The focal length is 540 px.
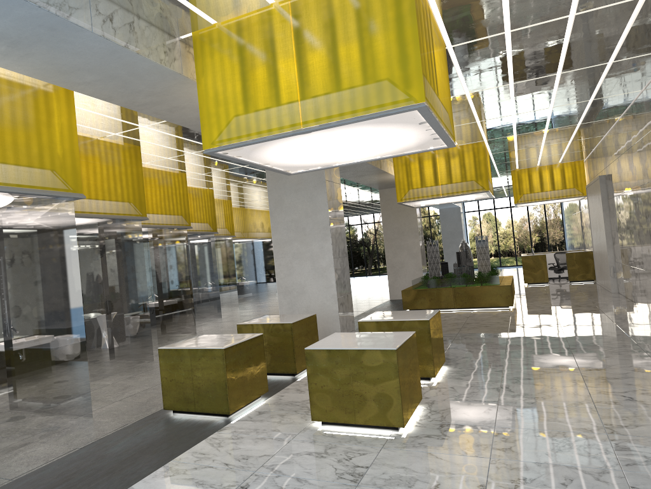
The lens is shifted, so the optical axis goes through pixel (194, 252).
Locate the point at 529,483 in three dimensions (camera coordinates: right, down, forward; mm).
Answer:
(3383, 2329, 5484)

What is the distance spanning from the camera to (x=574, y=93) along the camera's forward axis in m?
13.5

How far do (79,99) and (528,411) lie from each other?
9166 mm

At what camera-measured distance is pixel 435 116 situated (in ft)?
23.6

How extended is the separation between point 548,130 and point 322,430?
15795 mm

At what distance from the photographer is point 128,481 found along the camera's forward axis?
6.50 metres

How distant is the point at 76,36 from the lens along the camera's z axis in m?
6.54

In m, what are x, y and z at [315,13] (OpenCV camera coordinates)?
(1.60, -3.11, 7.07)

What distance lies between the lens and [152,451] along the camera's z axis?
7.49m

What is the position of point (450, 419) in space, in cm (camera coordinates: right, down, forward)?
(364, 236, 770)

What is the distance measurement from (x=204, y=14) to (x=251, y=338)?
5.24 metres

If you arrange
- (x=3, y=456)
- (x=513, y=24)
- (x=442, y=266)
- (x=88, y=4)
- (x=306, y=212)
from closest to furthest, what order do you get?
(x=88, y=4) → (x=3, y=456) → (x=513, y=24) → (x=306, y=212) → (x=442, y=266)

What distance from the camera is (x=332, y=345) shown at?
7.92 metres

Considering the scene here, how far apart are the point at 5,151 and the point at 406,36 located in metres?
5.81

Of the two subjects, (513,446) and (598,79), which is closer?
(513,446)

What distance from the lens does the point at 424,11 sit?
7229 millimetres

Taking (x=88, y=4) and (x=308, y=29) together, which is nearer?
(x=88, y=4)

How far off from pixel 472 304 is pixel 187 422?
14842mm

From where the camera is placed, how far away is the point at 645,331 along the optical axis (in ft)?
42.0

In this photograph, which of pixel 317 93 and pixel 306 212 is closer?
pixel 317 93

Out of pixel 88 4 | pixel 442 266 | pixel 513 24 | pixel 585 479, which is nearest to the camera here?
pixel 585 479

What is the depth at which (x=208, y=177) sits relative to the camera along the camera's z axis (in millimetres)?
21349

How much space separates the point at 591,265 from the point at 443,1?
24417mm
